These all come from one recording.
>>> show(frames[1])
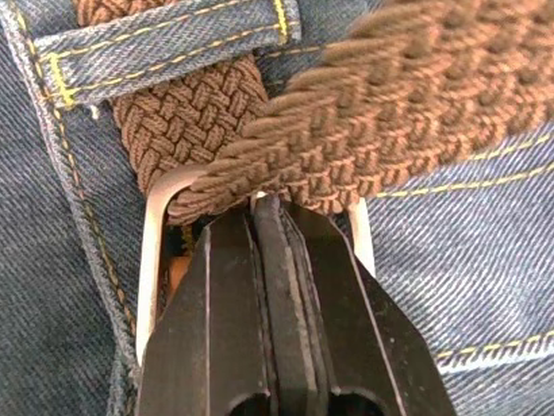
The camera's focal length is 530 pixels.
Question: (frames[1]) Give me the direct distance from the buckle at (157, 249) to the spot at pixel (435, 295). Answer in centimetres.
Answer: 5 cm

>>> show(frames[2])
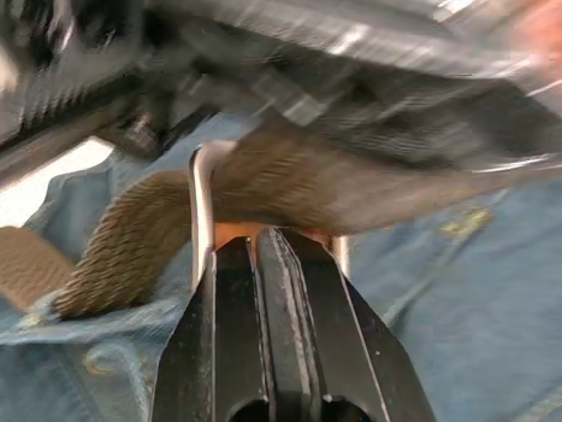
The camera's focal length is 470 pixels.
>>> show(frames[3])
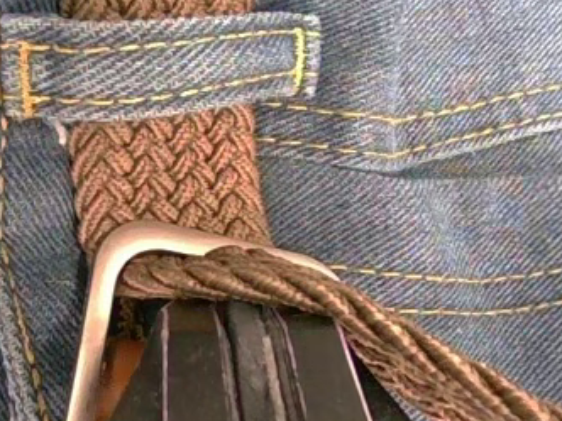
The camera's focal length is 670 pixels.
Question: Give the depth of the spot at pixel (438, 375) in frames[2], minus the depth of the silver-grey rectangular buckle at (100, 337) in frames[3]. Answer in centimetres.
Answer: 10 cm

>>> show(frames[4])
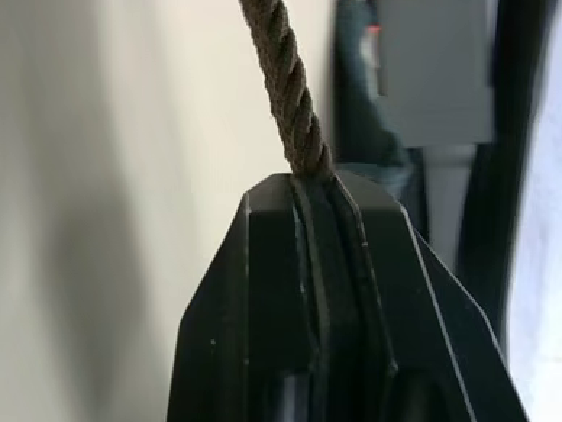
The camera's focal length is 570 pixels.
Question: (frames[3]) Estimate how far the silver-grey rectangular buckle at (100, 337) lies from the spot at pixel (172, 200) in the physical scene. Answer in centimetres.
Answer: 2 cm

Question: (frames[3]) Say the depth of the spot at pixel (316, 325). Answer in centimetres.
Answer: 8 cm

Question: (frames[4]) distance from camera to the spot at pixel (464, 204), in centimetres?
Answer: 75 cm

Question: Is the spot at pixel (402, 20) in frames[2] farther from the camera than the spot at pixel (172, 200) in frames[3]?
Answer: nope

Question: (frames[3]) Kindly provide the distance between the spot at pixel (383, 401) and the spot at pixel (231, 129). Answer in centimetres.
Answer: 5 cm

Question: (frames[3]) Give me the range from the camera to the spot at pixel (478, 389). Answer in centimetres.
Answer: 7 cm

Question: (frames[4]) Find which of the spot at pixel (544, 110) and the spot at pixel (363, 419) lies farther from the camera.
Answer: the spot at pixel (544, 110)

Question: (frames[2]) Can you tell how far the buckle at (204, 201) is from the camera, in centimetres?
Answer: 10 cm

